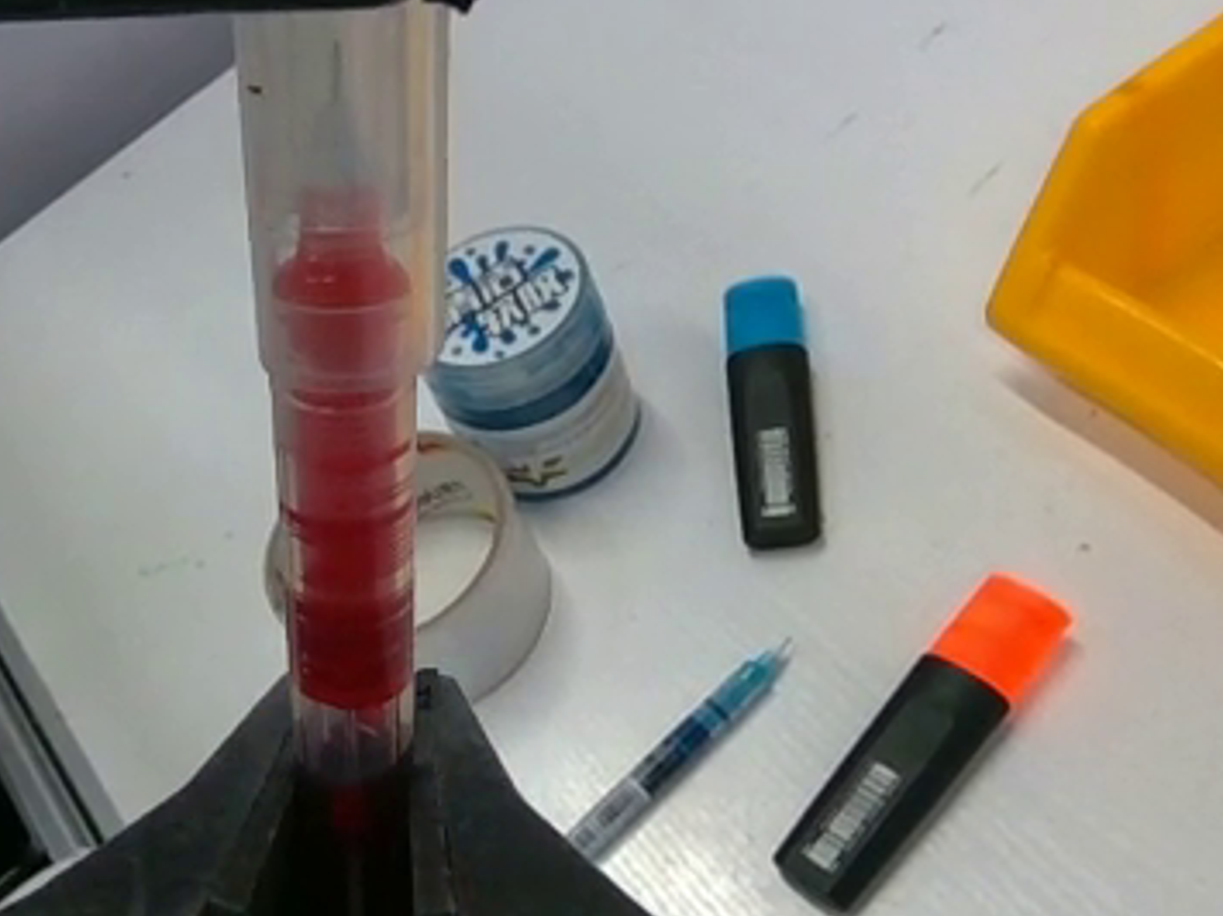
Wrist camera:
Judging by the image, how wide do you think the orange-capped highlighter near 997,645 is? Answer in a sentence.

I'd say 25 millimetres.

Check the length of the orange-capped highlighter near 997,645. Answer in a sentence.

That's around 107 millimetres.

Guess how far the blue-capped highlighter near 769,363 is from the lens. Tell me briefly.

Looks like 449 millimetres.

Guess how far the teal pen is from the lens. Answer in a sentence.

It's roughly 395 millimetres from the lens.

The orange-capped highlighter near 997,645 — depth? Tell me briefly.

Looks like 368 millimetres.

